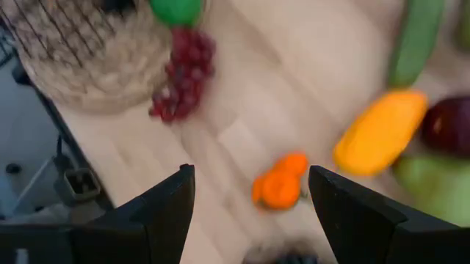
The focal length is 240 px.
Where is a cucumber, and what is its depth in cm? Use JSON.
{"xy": [405, 73], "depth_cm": 25.8}
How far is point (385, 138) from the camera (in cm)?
24.2
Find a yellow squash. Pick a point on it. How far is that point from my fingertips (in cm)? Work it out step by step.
Where the fingertips would meet: at (255, 174), depth: about 10.9 cm
Yellow squash: at (372, 143), depth: about 24.4 cm
Ahead = object depth - fingertip depth = 24.4 - 10.9 = 13.5 cm
Right of the fingertips: about 13.4 cm
Down from the fingertips: about -0.9 cm
Distance = sqrt(ahead^2 + right^2 + down^2) = sqrt(13.5^2 + 13.4^2 + (-0.9)^2) = 19.0 cm
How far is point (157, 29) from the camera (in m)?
0.355
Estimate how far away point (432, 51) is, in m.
0.277
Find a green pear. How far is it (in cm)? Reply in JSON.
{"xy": [433, 176], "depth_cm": 23.0}
